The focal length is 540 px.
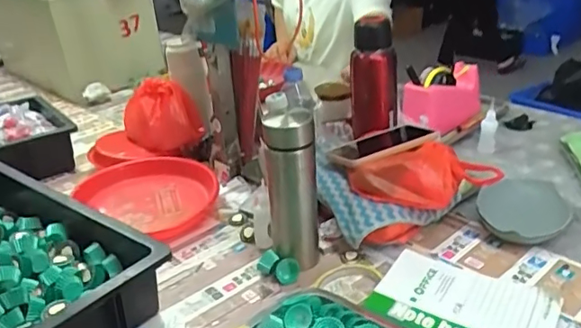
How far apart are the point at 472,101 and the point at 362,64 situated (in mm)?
396

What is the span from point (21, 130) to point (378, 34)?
0.741m

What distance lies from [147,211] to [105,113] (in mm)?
676

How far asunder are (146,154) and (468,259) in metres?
0.612

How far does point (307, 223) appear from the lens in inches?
28.43

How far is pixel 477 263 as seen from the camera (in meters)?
0.729

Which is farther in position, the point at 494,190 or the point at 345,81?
the point at 345,81

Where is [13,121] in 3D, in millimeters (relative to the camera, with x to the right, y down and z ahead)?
(-565, -87, 1098)

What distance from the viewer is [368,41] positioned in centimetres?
86.0

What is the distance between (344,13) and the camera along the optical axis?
1.486 m

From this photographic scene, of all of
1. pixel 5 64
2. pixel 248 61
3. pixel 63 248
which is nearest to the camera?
pixel 63 248

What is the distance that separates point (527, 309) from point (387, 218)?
198mm

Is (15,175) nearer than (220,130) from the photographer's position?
Yes

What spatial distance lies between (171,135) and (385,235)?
1.683 ft

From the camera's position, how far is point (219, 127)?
937mm

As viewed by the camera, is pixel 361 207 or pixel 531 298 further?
pixel 361 207

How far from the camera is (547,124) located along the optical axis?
108.3 centimetres

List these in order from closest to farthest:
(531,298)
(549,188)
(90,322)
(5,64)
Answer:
(90,322) < (531,298) < (549,188) < (5,64)

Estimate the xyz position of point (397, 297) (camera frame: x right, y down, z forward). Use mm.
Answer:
(130, 161, 650)

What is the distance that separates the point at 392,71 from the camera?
2.958 feet

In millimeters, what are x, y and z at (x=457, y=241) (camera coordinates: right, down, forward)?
(240, 111, 776)

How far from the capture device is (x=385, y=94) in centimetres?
90.5

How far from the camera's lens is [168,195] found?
912 millimetres
